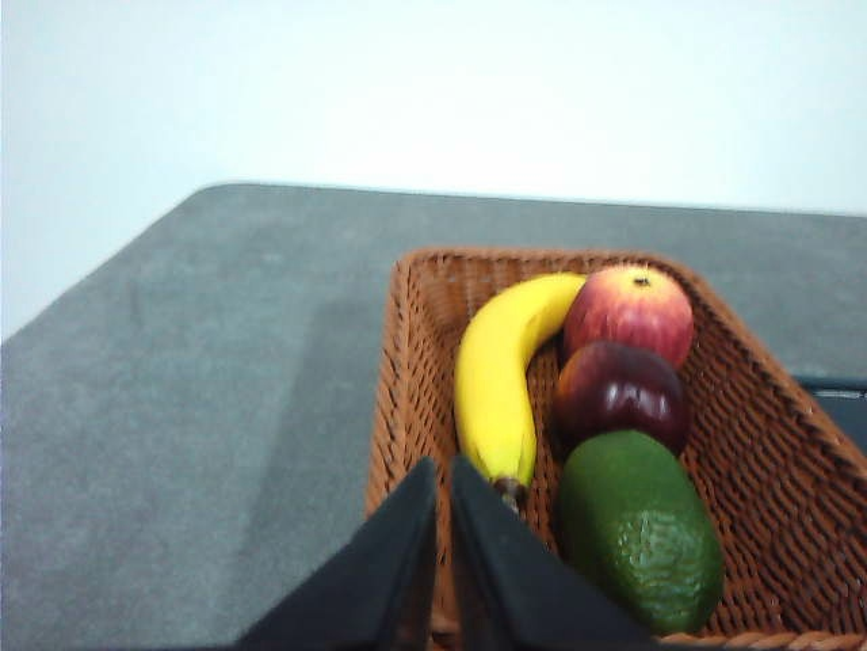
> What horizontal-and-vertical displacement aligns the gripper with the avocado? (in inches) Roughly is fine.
Right 3 in / down 3 in.
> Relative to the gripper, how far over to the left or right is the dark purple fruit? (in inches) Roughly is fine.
Right 3 in.
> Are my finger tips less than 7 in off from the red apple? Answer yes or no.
No.
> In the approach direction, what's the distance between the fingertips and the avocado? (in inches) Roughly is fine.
Approximately 3 in.
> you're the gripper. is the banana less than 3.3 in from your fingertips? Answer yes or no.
No.
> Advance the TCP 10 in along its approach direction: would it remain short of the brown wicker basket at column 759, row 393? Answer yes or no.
No.
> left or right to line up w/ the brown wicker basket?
Right.
